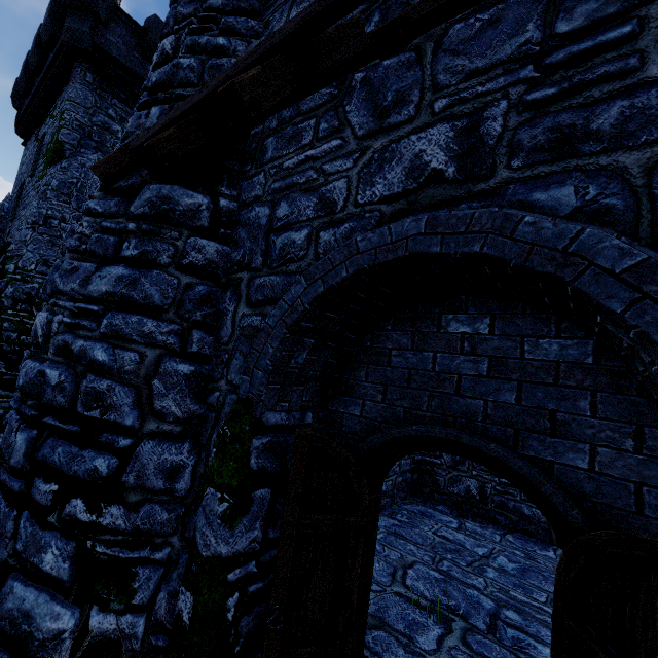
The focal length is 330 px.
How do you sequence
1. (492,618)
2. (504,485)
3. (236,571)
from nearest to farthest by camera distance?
(236,571) → (492,618) → (504,485)

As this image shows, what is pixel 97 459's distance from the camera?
10.4 feet

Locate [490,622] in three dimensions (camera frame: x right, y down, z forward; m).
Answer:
(2.36, 4.29, 4.80)

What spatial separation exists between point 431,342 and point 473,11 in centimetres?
257

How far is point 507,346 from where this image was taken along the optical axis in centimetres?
276

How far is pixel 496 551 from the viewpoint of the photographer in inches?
276

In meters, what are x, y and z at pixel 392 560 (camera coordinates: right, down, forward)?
(1.17, 4.27, 6.06)

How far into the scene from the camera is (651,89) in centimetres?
168

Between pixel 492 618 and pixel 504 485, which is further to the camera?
pixel 504 485

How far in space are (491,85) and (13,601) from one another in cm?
566

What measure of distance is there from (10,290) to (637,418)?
1529 centimetres

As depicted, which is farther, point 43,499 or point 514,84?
point 43,499

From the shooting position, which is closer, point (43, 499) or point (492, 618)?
point (43, 499)

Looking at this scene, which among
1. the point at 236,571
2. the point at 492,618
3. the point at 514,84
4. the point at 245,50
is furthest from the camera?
the point at 492,618

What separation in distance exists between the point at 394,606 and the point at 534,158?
587 cm

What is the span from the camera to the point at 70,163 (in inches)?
485

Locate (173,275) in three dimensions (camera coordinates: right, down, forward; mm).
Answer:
(-1750, -607, 3697)

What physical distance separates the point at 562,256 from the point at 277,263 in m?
2.31

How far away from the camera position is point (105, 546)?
3000mm

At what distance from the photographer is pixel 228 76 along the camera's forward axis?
2.31m

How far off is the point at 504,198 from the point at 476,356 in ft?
4.52

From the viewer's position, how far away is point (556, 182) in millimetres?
1865

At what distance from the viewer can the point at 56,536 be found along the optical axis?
9.84 feet
